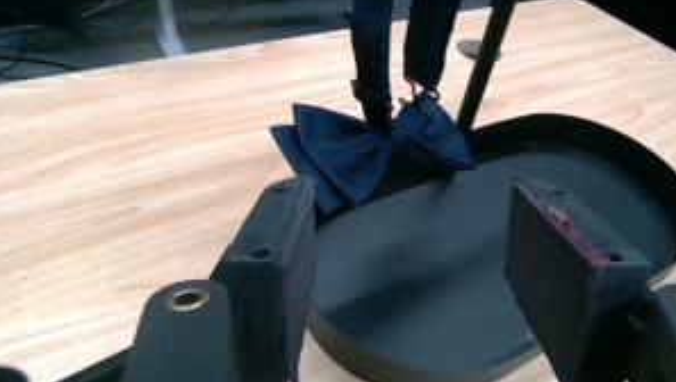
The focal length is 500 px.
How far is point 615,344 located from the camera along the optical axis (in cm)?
7.2

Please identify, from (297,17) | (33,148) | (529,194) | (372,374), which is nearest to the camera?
(529,194)

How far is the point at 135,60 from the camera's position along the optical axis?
1574mm

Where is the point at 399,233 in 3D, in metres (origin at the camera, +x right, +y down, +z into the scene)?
(0.041, 0.028, 0.325)

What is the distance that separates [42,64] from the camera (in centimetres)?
150.8

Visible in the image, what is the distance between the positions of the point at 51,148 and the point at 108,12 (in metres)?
1.641

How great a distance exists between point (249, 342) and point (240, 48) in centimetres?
43.9

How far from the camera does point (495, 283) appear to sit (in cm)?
30.4

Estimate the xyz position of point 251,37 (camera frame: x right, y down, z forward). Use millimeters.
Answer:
(-299, -535, 1735)

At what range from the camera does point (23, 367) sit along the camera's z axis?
246 mm

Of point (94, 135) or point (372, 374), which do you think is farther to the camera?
point (94, 135)

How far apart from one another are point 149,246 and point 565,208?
0.268 m

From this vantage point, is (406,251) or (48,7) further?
(48,7)

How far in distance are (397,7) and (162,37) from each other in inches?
40.72

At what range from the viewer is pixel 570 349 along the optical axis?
0.248 ft

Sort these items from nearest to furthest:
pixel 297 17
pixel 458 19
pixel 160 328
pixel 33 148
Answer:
pixel 160 328 < pixel 33 148 < pixel 458 19 < pixel 297 17

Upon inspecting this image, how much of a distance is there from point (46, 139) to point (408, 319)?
0.927 ft

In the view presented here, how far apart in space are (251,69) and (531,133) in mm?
252

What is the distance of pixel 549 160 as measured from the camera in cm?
39.5

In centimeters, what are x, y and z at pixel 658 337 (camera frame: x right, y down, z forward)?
(4.2, 1.9, 6.2)

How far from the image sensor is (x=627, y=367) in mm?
71

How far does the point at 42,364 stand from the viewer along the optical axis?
248mm

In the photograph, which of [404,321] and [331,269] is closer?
[404,321]
